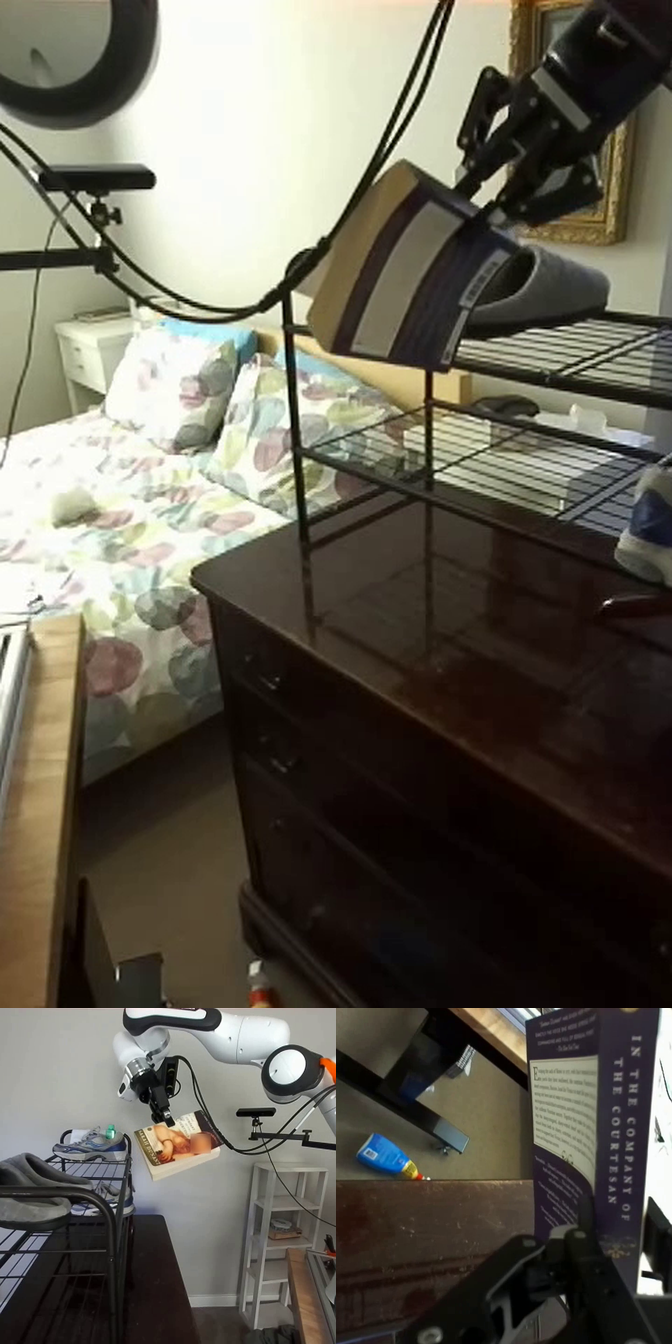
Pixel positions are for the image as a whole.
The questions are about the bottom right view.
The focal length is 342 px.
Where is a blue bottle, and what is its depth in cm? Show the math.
Pixel: (384, 1155)
Edge pixels: (386, 1172), (401, 1150)
Apparent size = √((401 - 386)² + (1172 - 1150)²) = 27 px
Real size ≈ 9.3 cm
Depth = focal length · real size / apparent size = 342 · 9.3 / 27 = 117.8 cm
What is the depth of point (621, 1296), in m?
0.09
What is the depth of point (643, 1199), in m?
0.14
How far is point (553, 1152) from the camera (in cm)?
18.9
